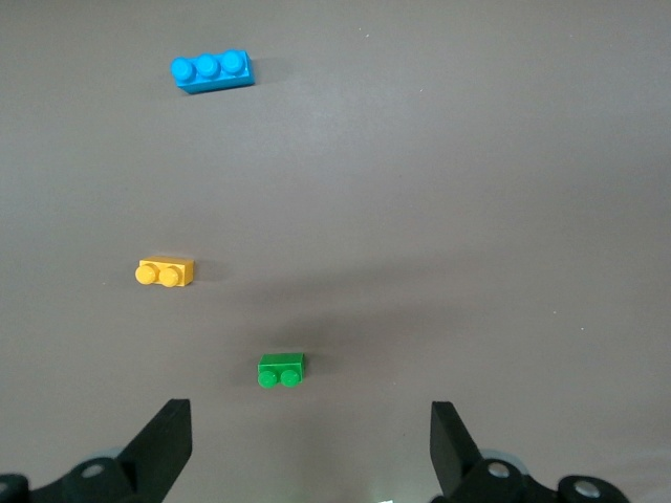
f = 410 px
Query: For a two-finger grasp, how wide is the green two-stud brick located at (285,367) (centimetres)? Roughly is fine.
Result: about 4 cm
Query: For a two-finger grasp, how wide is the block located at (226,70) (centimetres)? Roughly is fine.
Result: about 5 cm
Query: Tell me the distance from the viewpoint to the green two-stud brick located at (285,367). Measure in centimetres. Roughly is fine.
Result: about 59 cm
